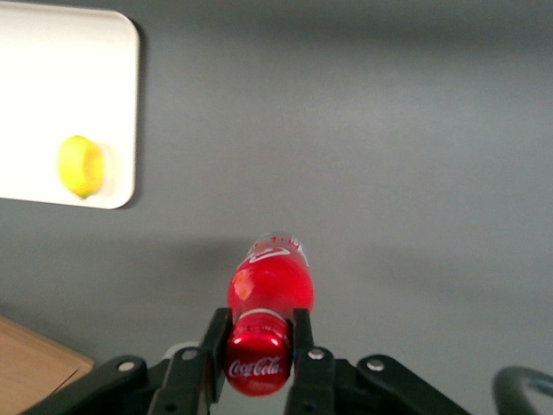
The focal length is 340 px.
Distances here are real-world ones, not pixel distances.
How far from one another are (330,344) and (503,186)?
1.125ft

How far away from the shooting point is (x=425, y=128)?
1.554ft

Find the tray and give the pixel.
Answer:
[44, 84]

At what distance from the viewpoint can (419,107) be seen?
1.540ft

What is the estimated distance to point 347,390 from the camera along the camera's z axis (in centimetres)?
9.7

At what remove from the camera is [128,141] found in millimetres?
489

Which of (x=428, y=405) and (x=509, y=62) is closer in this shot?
(x=428, y=405)

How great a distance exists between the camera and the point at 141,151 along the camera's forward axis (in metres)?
0.491

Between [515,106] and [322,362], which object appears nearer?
[322,362]

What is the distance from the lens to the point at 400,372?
0.096 m

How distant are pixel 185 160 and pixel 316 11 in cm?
27.0

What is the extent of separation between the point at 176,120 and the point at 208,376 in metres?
0.428

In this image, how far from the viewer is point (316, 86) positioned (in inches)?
18.51

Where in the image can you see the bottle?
(268, 307)

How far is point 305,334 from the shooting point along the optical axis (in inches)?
4.83

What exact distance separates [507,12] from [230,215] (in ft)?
1.508

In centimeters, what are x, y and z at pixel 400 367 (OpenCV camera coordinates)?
(3.6, 4.7, 9.9)

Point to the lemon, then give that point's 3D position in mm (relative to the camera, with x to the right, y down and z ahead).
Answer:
(80,166), at (-257, -54, 449)

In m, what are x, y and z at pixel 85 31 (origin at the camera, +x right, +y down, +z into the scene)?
(-0.261, -0.240, 0.467)
